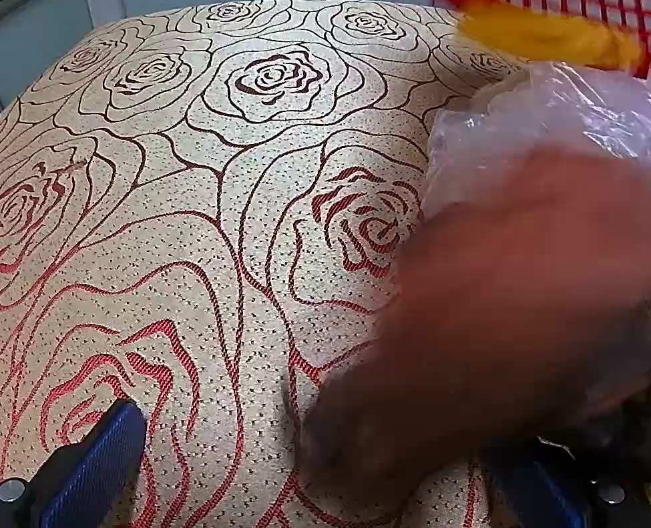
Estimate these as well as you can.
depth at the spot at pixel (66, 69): 11.3 in
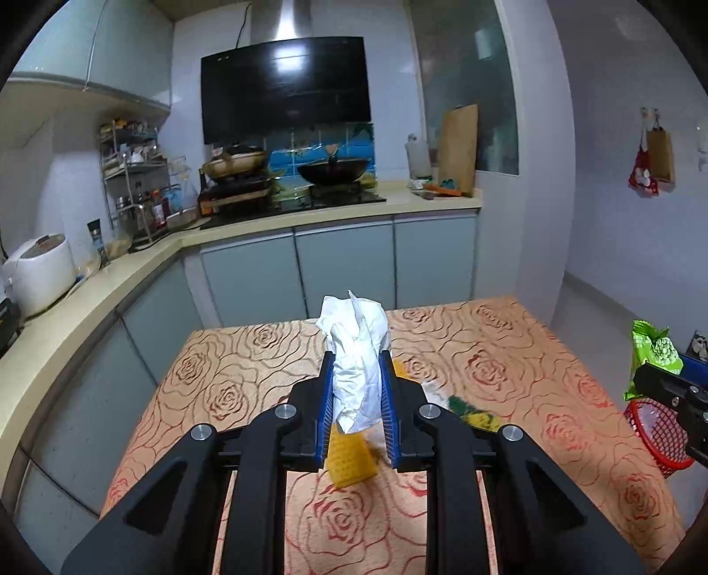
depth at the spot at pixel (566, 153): 26.6 in
